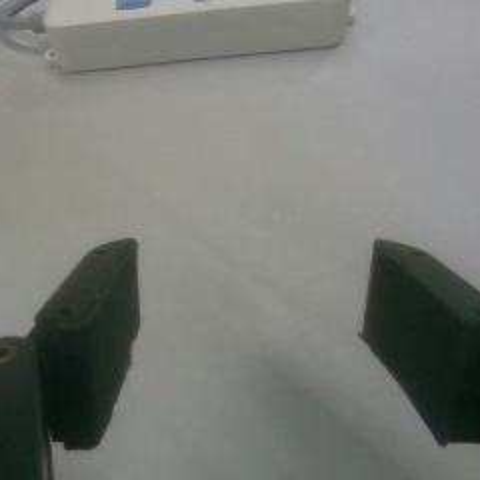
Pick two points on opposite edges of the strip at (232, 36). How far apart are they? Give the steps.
Actual span ~ 16.0 cm
Opposite edges: (47, 36), (343, 36)
Span in the image = 343 - 47 = 296 px
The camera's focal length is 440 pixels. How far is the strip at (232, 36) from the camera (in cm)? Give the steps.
Depth = focal length * actual span / span in the image = 440 * 16.0 / 296 = 23.8 cm
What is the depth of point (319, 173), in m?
0.186
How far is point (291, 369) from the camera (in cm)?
13.7
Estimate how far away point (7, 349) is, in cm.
6.5
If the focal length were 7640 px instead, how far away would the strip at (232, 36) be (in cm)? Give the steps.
Depth = focal length * actual span / span in the image = 7640 * 16.0 / 296 = 413.0 cm
